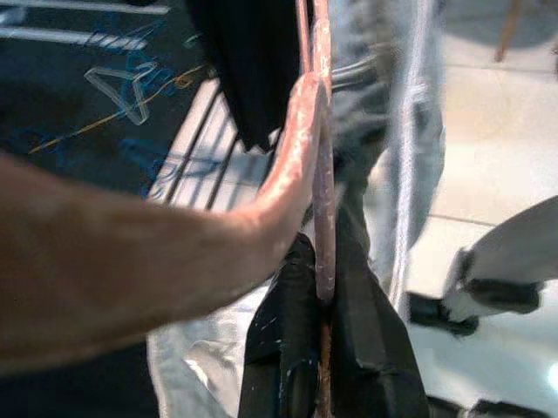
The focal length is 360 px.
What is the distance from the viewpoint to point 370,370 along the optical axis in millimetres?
56

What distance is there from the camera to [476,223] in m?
0.88

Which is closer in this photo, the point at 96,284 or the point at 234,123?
the point at 96,284

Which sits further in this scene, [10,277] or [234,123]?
[234,123]

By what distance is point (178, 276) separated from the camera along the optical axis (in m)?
0.07

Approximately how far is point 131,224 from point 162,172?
0.97 m

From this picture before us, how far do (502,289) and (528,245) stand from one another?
0.10 metres

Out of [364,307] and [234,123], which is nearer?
[364,307]

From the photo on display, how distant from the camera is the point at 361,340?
6.0 cm

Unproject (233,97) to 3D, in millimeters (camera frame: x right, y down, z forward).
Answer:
(-103, -231, 738)

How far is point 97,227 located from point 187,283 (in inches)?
0.82

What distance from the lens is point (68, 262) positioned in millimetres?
65

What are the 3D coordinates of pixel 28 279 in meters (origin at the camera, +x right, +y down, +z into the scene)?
(-0.045, 0.013, 0.063)

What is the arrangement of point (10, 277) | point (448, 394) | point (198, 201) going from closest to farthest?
point (10, 277)
point (448, 394)
point (198, 201)

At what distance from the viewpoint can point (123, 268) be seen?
70mm

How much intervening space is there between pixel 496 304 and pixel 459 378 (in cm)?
31.7

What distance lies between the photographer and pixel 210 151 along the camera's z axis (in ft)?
3.36

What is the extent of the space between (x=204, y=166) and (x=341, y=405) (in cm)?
97.7

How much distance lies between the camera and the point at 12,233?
0.06m

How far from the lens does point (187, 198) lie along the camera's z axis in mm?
957

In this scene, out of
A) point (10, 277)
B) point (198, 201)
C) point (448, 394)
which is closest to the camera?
point (10, 277)

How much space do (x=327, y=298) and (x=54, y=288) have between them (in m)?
0.05

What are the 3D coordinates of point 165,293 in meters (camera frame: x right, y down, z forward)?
(-0.024, 0.017, 0.071)
